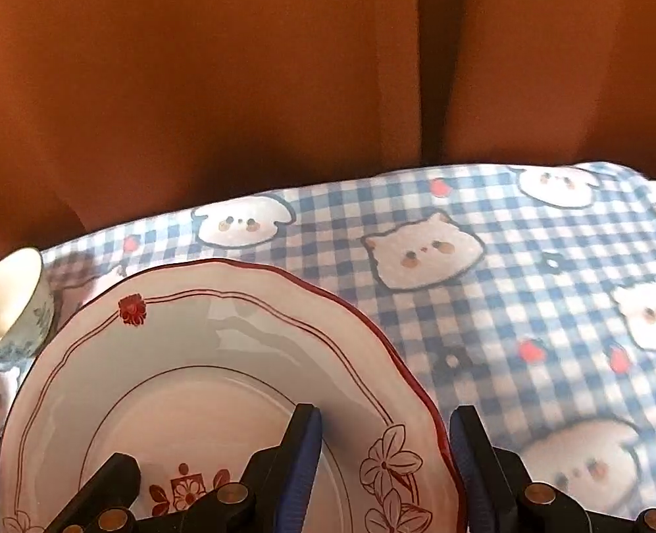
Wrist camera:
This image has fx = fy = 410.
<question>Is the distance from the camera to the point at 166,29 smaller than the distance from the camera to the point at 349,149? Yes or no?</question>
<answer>yes</answer>
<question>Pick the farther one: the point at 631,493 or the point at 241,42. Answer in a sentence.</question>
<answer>Seen from the camera, of the point at 631,493 and the point at 241,42 the further one is the point at 241,42.</answer>
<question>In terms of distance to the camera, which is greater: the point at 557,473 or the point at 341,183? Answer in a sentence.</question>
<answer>As for the point at 557,473 and the point at 341,183, the farther away is the point at 341,183.</answer>
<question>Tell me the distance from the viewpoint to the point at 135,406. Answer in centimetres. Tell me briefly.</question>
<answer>The point at 135,406 sits 13.7 centimeters from the camera.</answer>
